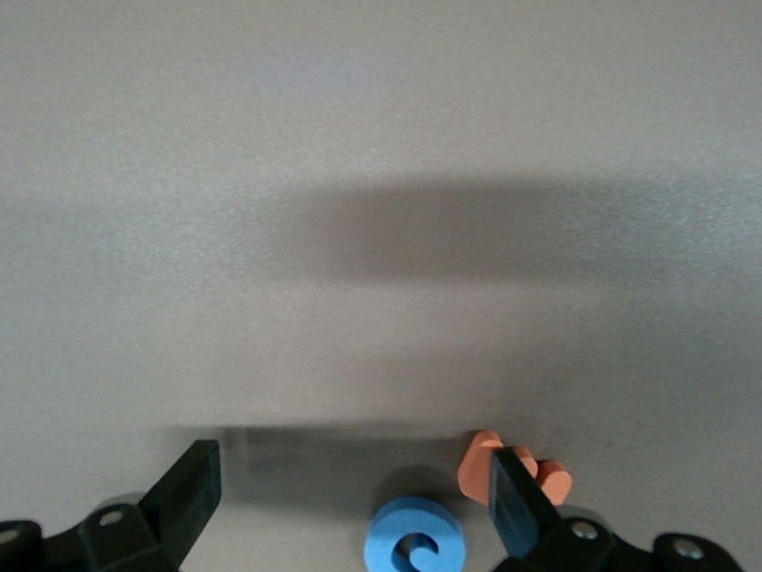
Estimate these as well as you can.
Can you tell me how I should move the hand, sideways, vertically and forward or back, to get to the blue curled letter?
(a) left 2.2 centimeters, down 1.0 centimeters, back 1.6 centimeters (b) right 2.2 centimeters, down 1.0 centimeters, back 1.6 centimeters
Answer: b
